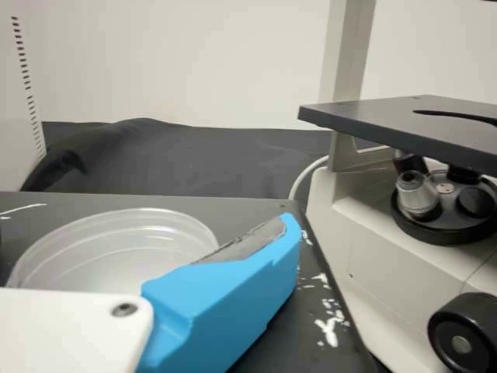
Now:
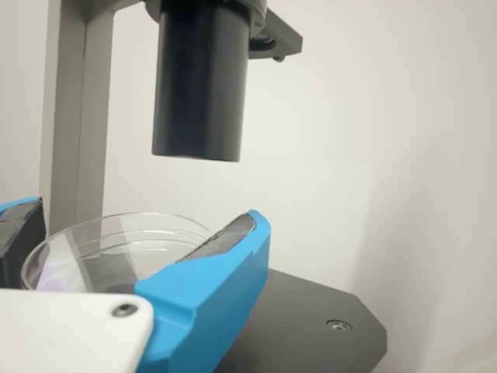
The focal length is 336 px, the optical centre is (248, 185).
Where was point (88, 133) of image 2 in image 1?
[355, 36]
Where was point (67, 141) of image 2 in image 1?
[343, 42]
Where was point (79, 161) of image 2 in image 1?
[346, 59]
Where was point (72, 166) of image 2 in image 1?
[342, 64]
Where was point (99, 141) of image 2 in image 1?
[361, 43]
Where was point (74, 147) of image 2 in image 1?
[346, 48]
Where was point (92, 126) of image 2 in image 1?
[359, 30]
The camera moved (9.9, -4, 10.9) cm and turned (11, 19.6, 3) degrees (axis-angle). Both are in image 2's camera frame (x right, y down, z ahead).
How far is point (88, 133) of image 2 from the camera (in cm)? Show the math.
In image 1: (355, 36)
Lens distortion: small
With the camera's turn undone = (355, 36) rotated by (-11, -19.6, -3) degrees = (228, 111)
Shift in x = 228 - 88 = 140 px
Pixels from centre = 228 - 248 = -20 px
Depth = (focal length × move right - pixels from centre × move ahead) / shift = (336 × 9.9 - (-20) × 10.9) / 140 = (3326.4 - (-218)) / 140 = 3544.4 / 140 = 25.3 cm
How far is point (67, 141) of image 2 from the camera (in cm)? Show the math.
In image 1: (343, 42)
Lens distortion: small
With the camera's turn undone = (343, 42) rotated by (-11, -19.6, -3) degrees = (218, 115)
Shift in x = 218 - 67 = 151 px
Pixels from centre = 218 - 248 = -30 px
Depth = (focal length × move right - pixels from centre × move ahead) / shift = (336 × 9.9 - (-30) × 10.9) / 151 = (3326.4 - (-327)) / 151 = 3653.4 / 151 = 24.2 cm
